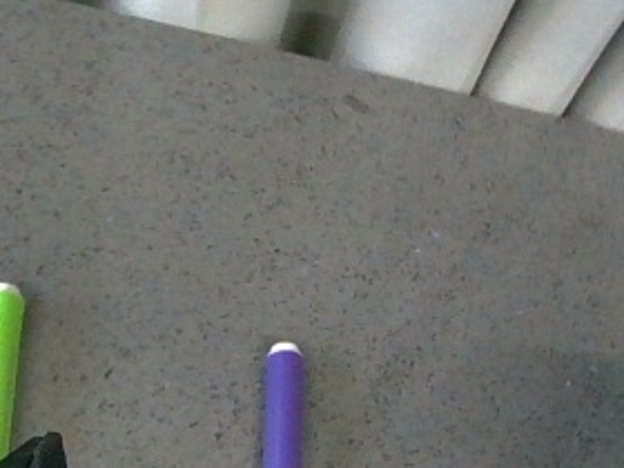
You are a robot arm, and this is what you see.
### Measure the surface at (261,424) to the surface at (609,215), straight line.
about 23.6 centimeters

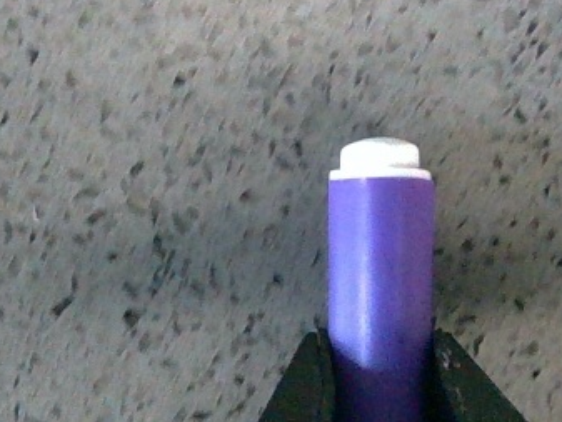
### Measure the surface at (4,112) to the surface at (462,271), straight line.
about 7.8 centimeters

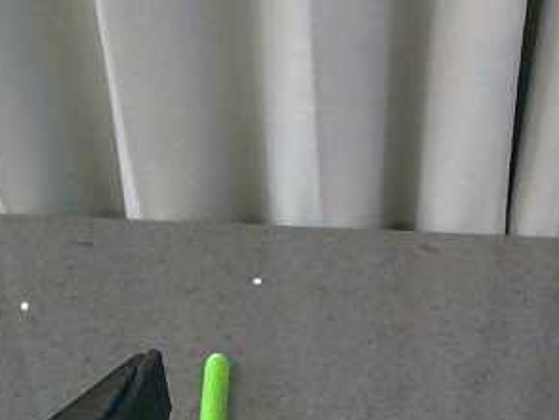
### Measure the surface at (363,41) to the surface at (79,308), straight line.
about 29.0 centimeters

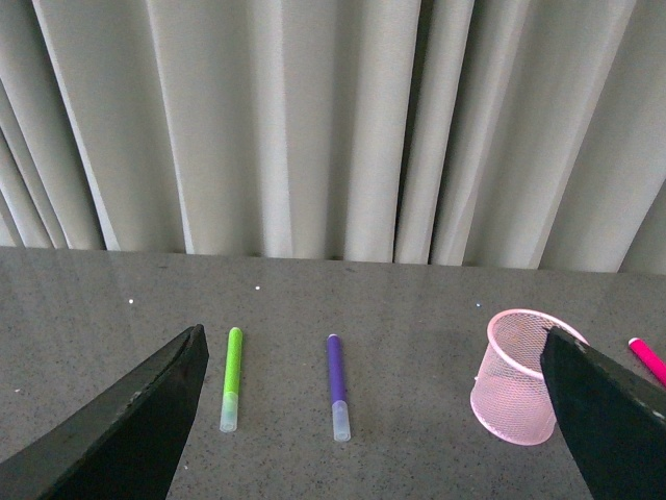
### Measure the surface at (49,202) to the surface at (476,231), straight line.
about 65.7 centimeters

